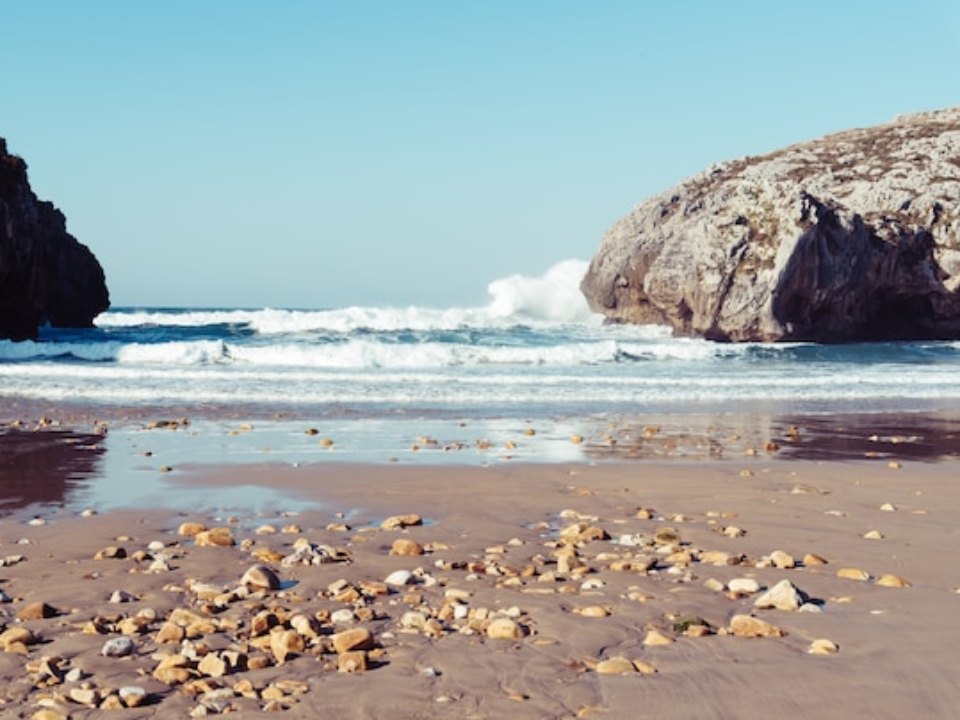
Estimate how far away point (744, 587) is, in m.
4.453
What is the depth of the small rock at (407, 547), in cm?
537.9
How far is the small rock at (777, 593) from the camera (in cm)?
419.5
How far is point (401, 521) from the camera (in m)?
6.238
